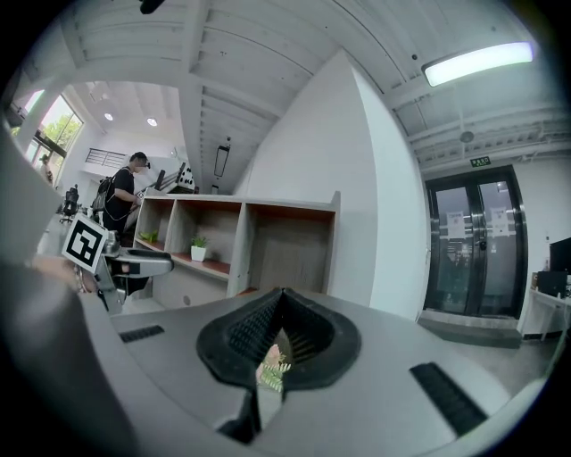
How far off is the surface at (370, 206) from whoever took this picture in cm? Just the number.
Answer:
39.1
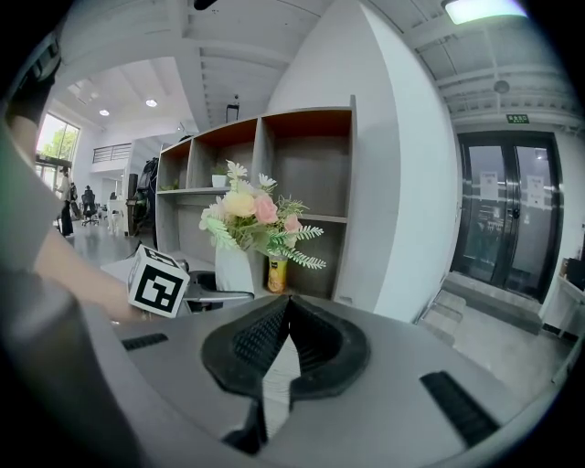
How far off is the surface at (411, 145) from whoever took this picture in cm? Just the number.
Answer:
32.1
